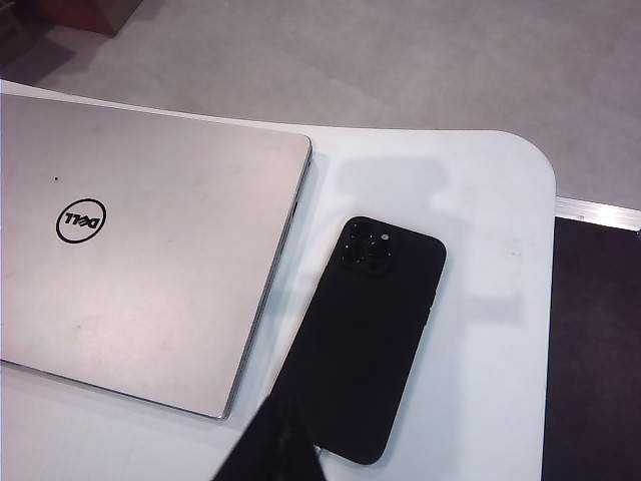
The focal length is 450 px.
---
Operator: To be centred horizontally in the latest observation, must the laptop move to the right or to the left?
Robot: Right
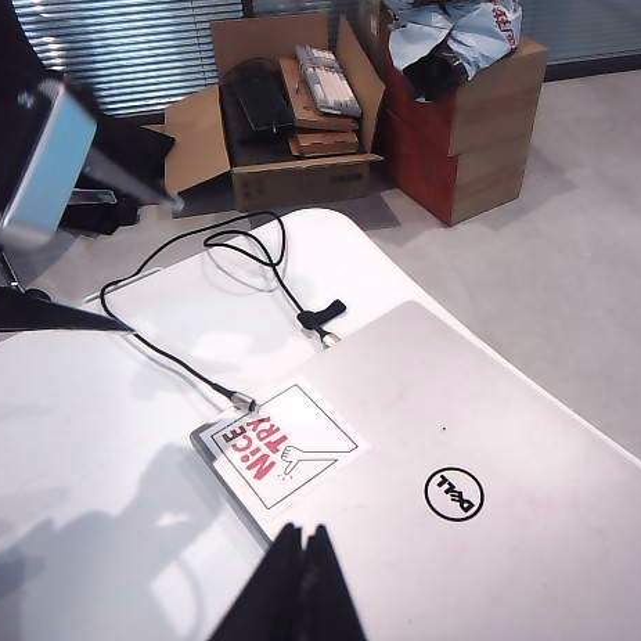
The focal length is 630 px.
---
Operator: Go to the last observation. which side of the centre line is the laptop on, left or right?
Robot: Right
